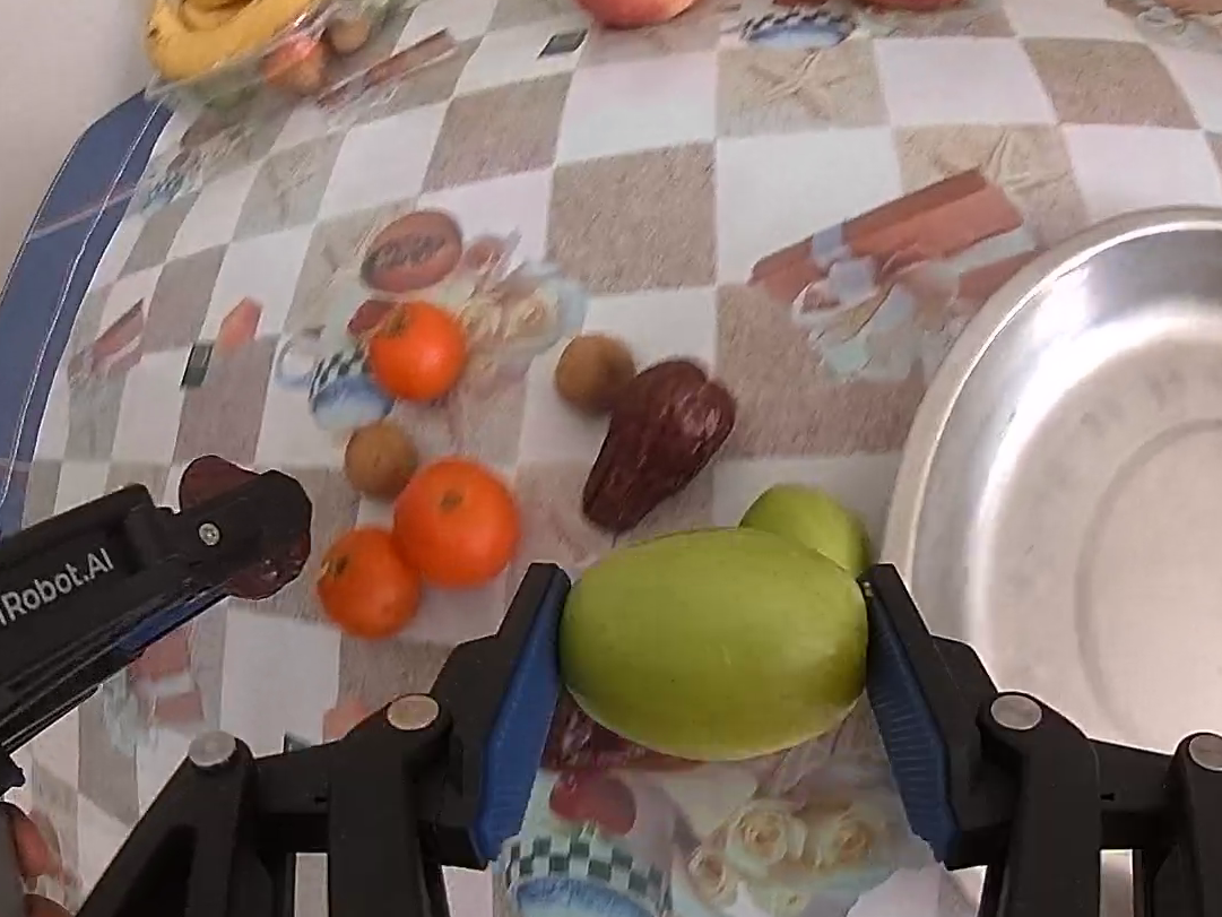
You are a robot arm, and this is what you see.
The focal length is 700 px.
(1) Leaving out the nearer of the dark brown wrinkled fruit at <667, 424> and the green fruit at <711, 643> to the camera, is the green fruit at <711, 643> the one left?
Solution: No
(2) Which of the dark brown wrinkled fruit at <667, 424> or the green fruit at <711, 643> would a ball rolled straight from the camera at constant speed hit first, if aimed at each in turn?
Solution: The green fruit
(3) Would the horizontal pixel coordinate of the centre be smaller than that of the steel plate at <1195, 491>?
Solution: Yes
